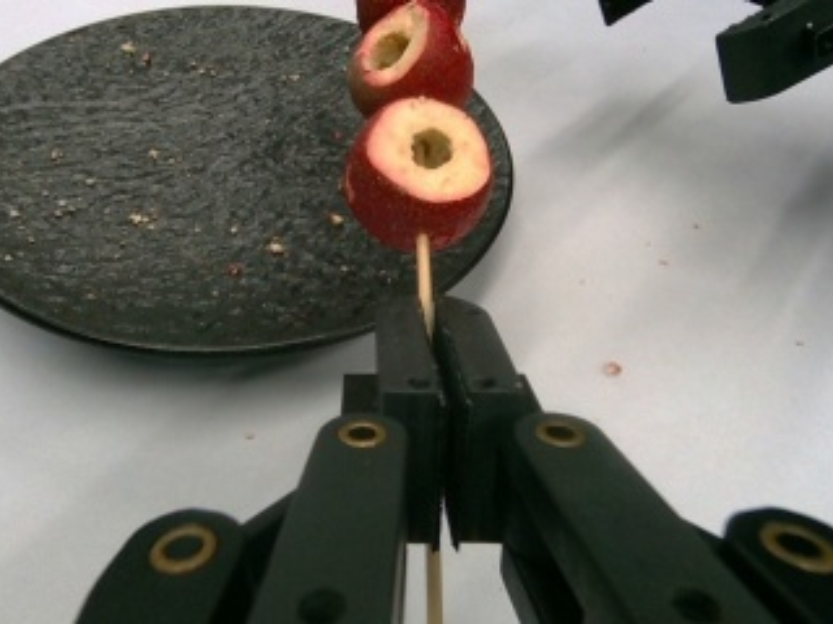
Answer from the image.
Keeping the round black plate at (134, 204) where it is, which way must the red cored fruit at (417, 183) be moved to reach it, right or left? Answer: Left.
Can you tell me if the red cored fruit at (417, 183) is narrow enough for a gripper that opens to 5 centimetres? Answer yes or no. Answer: Yes.
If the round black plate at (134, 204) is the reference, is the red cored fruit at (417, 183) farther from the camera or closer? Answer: Closer.
